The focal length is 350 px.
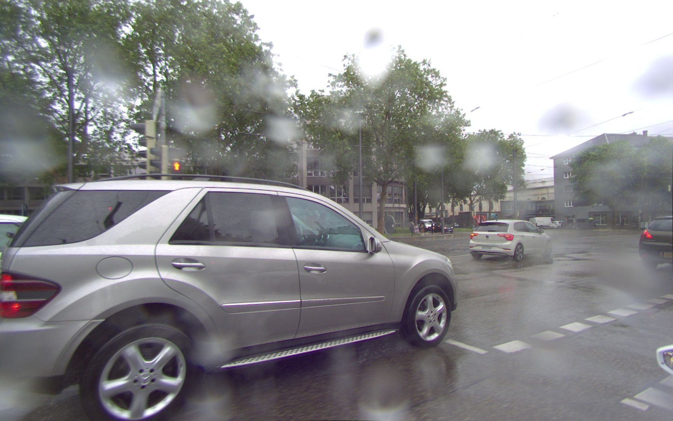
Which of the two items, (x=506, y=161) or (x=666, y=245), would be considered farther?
(x=506, y=161)

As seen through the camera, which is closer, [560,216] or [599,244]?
[599,244]

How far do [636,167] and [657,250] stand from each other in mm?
58167

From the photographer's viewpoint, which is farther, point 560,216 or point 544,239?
point 560,216

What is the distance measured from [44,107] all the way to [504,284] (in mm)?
30175

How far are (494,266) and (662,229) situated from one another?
174 inches

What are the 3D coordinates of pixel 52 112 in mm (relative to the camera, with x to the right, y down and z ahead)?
(-23709, -8029, 28544)

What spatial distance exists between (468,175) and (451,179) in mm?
12165

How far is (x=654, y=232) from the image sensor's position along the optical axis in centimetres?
957

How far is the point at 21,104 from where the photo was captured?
75.2 feet

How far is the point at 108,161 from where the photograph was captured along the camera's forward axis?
2912cm

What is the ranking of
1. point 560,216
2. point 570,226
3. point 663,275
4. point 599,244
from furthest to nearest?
point 560,216
point 570,226
point 599,244
point 663,275

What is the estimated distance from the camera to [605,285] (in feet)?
24.6

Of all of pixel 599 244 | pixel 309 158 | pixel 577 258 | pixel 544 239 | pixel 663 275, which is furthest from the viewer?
pixel 309 158

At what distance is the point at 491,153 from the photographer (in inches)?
2430

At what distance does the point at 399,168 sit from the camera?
4038 cm

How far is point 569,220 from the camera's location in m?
62.2

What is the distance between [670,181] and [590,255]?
62.0 meters

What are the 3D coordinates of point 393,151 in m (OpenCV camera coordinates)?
(7.09, -7.76, 44.83)

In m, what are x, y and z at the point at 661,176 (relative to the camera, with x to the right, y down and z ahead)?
(51.43, -5.57, 55.09)

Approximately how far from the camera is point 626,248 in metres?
9.94

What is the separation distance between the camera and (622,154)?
173 ft

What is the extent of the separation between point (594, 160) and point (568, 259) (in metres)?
52.5
